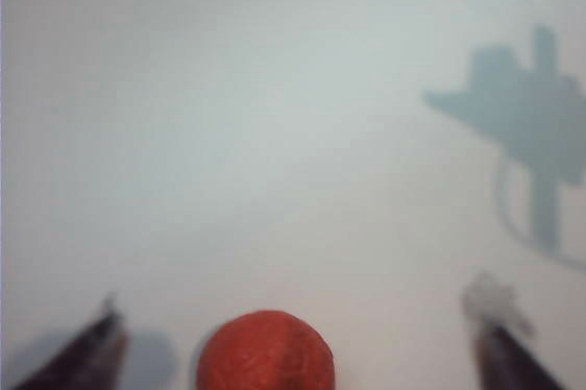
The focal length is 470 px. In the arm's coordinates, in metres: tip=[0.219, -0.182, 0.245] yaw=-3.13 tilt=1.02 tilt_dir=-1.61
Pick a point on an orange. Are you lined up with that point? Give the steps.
Orange: at (267, 351)
Going straight down, the gripper lands at: (290, 375)
Offset right in the image ≈ -0.012 m
Offset up in the image ≈ 0.010 m
Image right, in the arm's axes = (cos(yaw), sin(yaw)) = (cos(-3.13), sin(-3.13)) = (-1.000, -0.012)
Image up, in the arm's axes = (-sin(yaw), cos(yaw)) = (0.012, -1.000)
Move = offset right · image right + offset up · image up = -0.012 · (-1.000, -0.012) + 0.010 · (0.012, -1.000) = (0.012, -0.010) m
Goal = tip + move = (0.219, -0.182) + (0.012, -0.010) = (0.231, -0.192) m
Distance to move = √(0.012² + (-0.010)²) = 0.016 m
Lined up (within 0.02 m)? 0.016 < 0.02, so yes
